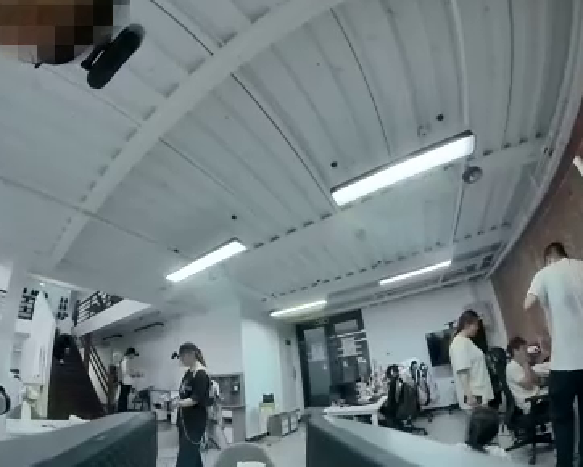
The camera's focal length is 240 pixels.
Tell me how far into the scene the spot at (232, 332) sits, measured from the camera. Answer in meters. 4.469 m, roughly.
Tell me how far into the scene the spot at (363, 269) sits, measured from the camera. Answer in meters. 4.737 m, roughly.
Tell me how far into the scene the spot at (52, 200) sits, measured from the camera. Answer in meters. 1.819 m, roughly.
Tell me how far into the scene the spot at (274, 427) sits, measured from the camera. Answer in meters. 3.843 m, roughly.
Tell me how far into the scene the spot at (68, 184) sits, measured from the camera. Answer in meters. 1.770 m, roughly.
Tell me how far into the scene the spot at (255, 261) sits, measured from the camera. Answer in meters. 3.509 m, roughly.
